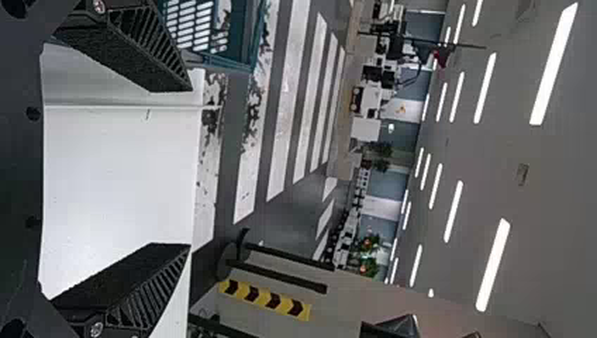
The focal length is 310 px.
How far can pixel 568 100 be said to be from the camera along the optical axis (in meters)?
2.906

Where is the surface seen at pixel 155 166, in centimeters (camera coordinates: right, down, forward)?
(-23.4, -0.1, 49.8)

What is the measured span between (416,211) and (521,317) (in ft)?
24.766

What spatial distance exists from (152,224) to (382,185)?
548.65 inches

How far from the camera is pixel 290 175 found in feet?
13.181

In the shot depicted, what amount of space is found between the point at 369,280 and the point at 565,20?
11.190 ft

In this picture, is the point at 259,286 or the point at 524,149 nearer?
the point at 259,286

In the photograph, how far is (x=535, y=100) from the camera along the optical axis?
3525mm

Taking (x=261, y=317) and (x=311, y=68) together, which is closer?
(x=261, y=317)

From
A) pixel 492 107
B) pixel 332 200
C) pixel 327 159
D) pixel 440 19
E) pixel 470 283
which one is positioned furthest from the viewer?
pixel 440 19

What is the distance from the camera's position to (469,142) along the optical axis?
5.884 meters

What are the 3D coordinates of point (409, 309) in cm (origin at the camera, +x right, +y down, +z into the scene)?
(94.4, 121.4, 259.9)

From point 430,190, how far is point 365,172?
5243 mm

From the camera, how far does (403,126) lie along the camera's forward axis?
13.247 meters

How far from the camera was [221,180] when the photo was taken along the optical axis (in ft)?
7.456

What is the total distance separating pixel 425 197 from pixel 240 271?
25.465 feet

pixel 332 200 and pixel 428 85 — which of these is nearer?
pixel 332 200

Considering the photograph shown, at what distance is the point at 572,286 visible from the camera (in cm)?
233.6

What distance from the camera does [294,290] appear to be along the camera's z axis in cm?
261.1

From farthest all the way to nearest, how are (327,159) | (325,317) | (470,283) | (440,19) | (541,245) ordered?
(440,19) > (327,159) > (470,283) > (541,245) > (325,317)

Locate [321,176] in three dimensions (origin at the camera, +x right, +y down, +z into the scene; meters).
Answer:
(0.469, 0.187, 6.234)

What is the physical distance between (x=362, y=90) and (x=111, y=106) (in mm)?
8820

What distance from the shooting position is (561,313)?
240.0 cm
